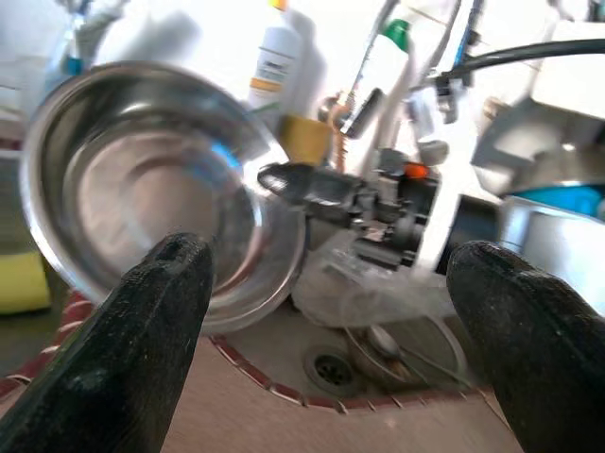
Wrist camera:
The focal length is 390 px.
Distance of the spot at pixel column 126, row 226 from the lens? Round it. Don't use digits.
Nineteen centimetres
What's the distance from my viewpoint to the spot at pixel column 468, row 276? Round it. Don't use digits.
Nine centimetres
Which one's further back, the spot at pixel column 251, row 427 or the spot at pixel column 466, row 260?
The spot at pixel column 251, row 427
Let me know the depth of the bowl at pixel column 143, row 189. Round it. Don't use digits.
Twenty-one centimetres
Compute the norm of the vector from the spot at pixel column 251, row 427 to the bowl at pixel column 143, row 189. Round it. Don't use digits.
Fourteen centimetres
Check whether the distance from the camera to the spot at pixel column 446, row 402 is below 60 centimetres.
Yes
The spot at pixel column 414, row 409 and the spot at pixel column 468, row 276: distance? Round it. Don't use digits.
Eighteen centimetres
